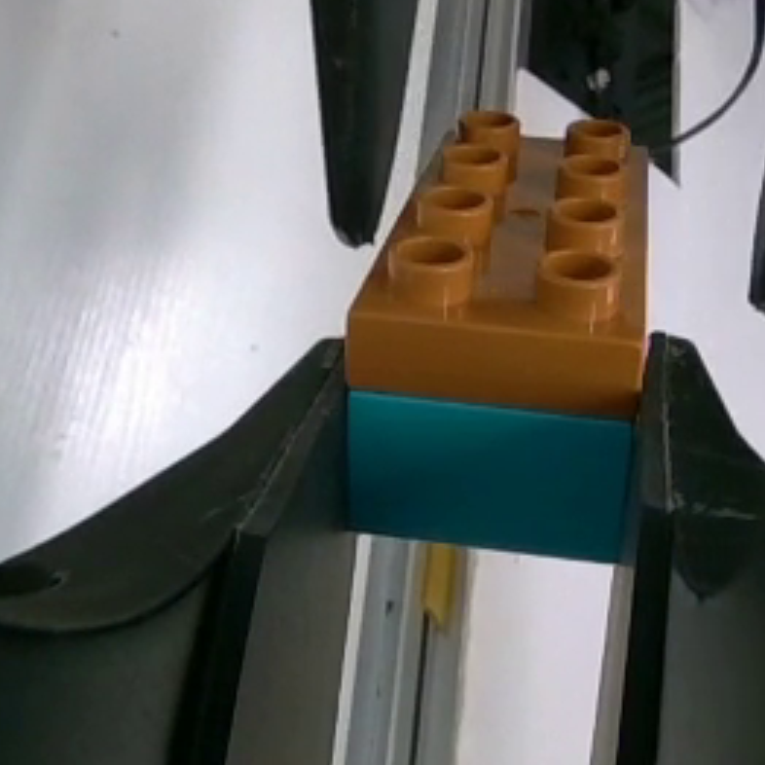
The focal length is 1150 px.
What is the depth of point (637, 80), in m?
0.60
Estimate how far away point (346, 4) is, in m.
0.15
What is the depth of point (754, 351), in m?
0.63
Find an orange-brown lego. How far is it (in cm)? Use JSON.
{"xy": [506, 284], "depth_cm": 13.6}
